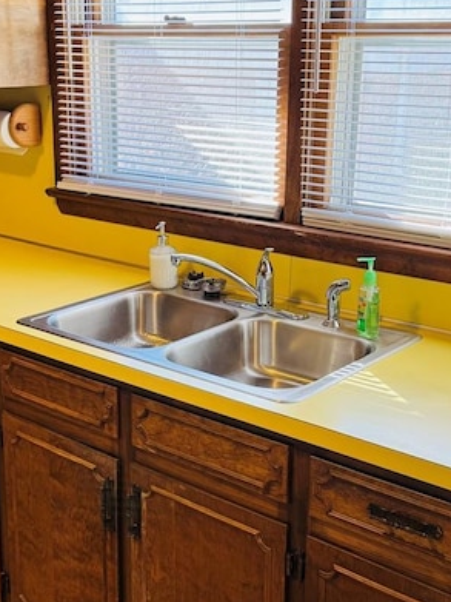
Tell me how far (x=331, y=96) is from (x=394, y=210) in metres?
0.32

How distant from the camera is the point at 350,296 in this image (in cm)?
235

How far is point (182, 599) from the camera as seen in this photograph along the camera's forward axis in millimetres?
2057

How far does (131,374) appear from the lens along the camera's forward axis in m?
2.00

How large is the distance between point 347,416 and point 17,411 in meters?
0.93

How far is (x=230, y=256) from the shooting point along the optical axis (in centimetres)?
256

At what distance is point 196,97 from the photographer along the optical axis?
2.58 m

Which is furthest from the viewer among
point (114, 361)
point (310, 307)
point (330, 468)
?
point (310, 307)

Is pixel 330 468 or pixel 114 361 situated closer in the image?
pixel 330 468

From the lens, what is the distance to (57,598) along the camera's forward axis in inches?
92.4

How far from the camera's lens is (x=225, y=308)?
241 cm

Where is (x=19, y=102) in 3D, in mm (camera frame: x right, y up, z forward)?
(-664, 638, 2965)

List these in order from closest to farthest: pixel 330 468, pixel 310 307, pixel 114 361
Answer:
pixel 330 468, pixel 114 361, pixel 310 307

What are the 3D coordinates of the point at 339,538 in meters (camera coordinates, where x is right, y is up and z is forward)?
(0.21, -0.45, 1.75)

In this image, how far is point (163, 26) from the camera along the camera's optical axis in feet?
8.50

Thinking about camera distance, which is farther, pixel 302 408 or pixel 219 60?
pixel 219 60

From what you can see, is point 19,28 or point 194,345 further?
point 19,28

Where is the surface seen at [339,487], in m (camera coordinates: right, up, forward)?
(0.21, -0.34, 1.72)

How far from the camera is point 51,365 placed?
7.13 feet

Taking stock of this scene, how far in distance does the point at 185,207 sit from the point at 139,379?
80cm

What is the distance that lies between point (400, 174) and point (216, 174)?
1.83 feet

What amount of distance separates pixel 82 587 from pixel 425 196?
126 centimetres

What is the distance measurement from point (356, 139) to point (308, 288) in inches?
15.7
